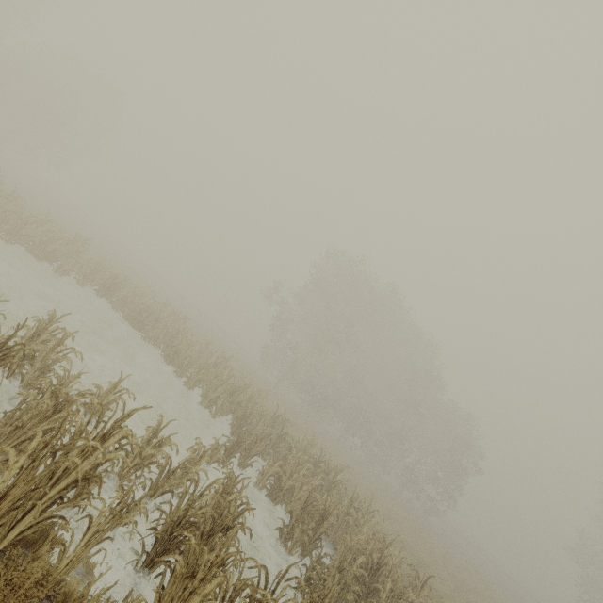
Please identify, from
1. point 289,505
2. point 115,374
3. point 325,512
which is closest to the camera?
point 325,512

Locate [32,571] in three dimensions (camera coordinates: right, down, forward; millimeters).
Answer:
(-2614, 2623, 2930)

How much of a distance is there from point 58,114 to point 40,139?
16.5 ft

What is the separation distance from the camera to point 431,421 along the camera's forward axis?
1286 inches

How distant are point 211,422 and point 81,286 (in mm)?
10016

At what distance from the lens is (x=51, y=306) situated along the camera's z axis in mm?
12422

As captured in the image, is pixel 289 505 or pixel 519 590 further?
pixel 519 590

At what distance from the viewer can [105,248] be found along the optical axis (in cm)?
3366

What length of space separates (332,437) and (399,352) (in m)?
11.6

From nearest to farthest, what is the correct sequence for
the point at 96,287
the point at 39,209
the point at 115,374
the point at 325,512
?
the point at 325,512 < the point at 115,374 < the point at 96,287 < the point at 39,209

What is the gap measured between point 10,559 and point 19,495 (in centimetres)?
71

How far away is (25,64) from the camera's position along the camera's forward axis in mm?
31016

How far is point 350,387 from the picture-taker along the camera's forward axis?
33.4 meters

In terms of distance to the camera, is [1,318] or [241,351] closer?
[1,318]

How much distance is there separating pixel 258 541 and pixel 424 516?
30477 mm

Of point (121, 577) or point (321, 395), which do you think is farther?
point (321, 395)

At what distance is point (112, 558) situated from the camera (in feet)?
17.1

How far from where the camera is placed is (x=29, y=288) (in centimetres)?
1239

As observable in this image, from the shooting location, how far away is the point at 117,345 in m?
14.1
